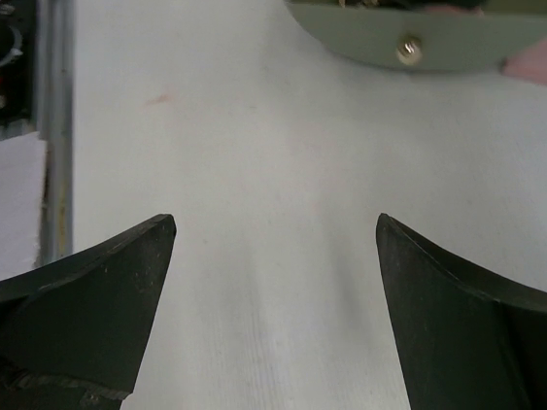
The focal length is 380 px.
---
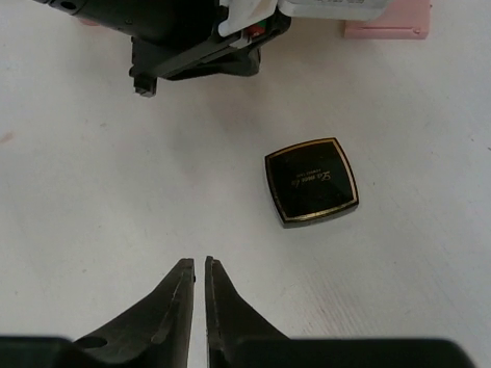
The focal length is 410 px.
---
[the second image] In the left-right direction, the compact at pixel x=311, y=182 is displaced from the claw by 8.1 centimeters right.
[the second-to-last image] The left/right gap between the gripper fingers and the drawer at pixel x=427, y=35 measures 11.6 centimeters right.
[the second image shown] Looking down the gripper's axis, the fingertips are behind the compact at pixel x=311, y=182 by 15.2 centimeters.
